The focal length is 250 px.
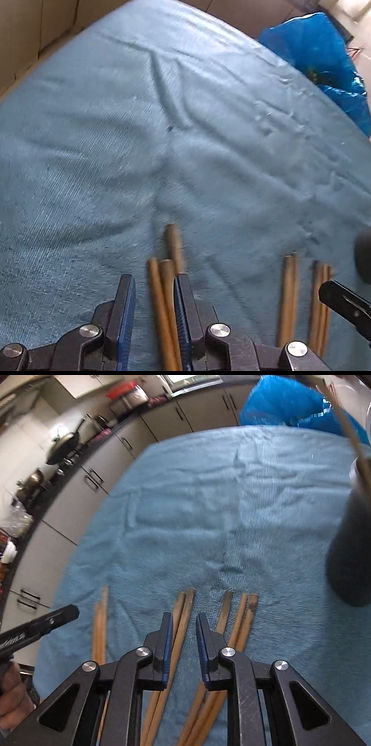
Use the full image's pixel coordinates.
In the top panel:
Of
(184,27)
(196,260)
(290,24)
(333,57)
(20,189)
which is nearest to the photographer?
(20,189)

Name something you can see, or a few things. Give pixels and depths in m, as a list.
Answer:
- blue cloth (58, 172): 0.154 m
- blue plastic bag (322, 52): 0.607 m

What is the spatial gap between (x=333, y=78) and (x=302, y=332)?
0.77 meters

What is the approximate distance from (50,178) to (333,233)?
0.964ft

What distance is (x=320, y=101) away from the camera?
0.42m

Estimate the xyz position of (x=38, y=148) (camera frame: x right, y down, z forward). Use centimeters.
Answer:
(-10.2, -2.9, 15.5)

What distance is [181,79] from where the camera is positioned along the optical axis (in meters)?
0.26

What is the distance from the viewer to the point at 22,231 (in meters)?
0.13

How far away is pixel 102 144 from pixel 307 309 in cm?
22.8

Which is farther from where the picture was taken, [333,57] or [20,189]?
[333,57]

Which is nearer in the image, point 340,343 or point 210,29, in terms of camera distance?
point 340,343

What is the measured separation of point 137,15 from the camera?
298 mm

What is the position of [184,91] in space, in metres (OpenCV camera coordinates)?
(0.001, -0.097, 0.248)

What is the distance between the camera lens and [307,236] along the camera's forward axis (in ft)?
0.77

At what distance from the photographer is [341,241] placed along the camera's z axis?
0.856 feet

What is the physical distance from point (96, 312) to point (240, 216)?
14.6 centimetres

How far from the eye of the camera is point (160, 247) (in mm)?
162

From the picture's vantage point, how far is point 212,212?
0.634 ft
